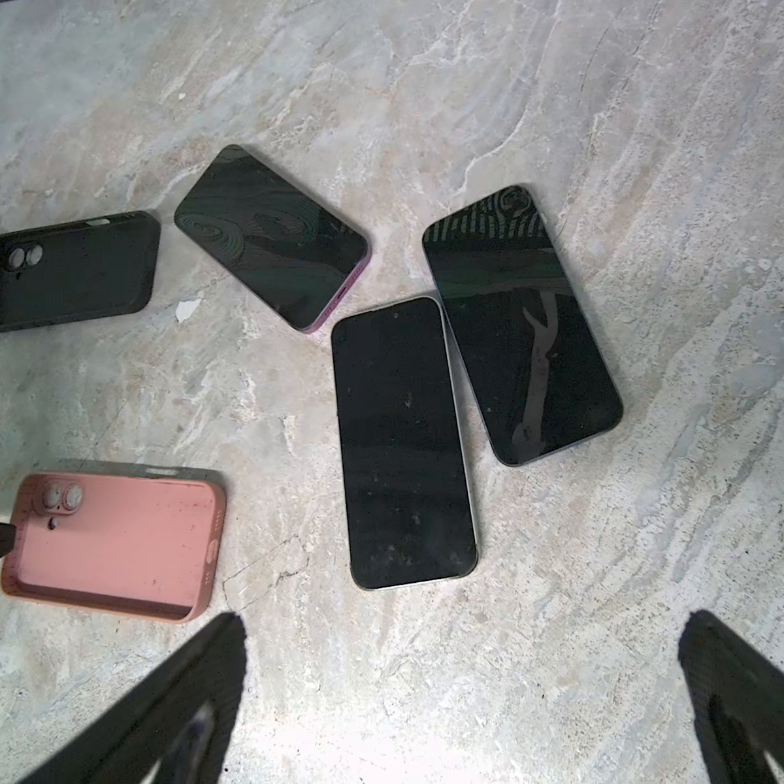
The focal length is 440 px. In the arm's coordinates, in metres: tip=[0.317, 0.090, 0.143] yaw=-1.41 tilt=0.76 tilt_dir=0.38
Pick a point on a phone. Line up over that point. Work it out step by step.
Phone: pixel (409, 504)
Where the gripper would land: (510, 568)
Gap right in the image ≈ -0.052 m
Gap up in the image ≈ 0.030 m
Image right, in the arm's axes = (cos(yaw), sin(yaw)) = (cos(-1.41), sin(-1.41)) = (0.160, -0.987)
Image up, in the arm's axes = (-sin(yaw), cos(yaw)) = (0.987, 0.160)
Move = gap right * image right + gap up * image up = -0.052 * (0.160, -0.987) + 0.030 * (0.987, 0.160) = (0.021, 0.056) m
Target = tip + move = (0.317, 0.090) + (0.021, 0.056) = (0.338, 0.146) m
Distance to move = sqrt(0.021^2 + 0.056^2) = 0.060 m
Lined up to begin with (within 0.02 m)? 0.060 >= 0.02, so no
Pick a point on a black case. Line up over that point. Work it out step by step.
Black case: pixel (91, 279)
Where the gripper would land: (510, 568)
Gap right in the image ≈ -0.306 m
Gap up in the image ≈ 0.185 m
Image right, in the arm's axes = (cos(yaw), sin(yaw)) = (cos(-1.41), sin(-1.41)) = (0.160, -0.987)
Image up, in the arm's axes = (-sin(yaw), cos(yaw)) = (0.987, 0.160)
Move = gap right * image right + gap up * image up = -0.306 * (0.160, -0.987) + 0.185 * (0.987, 0.160) = (0.134, 0.332) m
Target = tip + move = (0.317, 0.090) + (0.134, 0.332) = (0.451, 0.422) m
Distance to move = sqrt(0.134^2 + 0.332^2) = 0.358 m
Lined up to begin with (within 0.02 m)? 0.358 >= 0.02, so no
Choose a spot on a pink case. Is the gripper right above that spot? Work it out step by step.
Pink case: pixel (125, 556)
Where the gripper would land: (510, 568)
Gap right in the image ≈ -0.237 m
Gap up in the image ≈ 0.002 m
Image right, in the arm's axes = (cos(yaw), sin(yaw)) = (cos(-1.41), sin(-1.41)) = (0.160, -0.987)
Image up, in the arm's axes = (-sin(yaw), cos(yaw)) = (0.987, 0.160)
Move = gap right * image right + gap up * image up = -0.237 * (0.160, -0.987) + 0.002 * (0.987, 0.160) = (-0.036, 0.234) m
Target = tip + move = (0.317, 0.090) + (-0.036, 0.234) = (0.281, 0.324) m
Distance to move = sqrt((-0.036)^2 + 0.234^2) = 0.237 m
Lined up (within 0.02 m)? 0.237 >= 0.02, so no
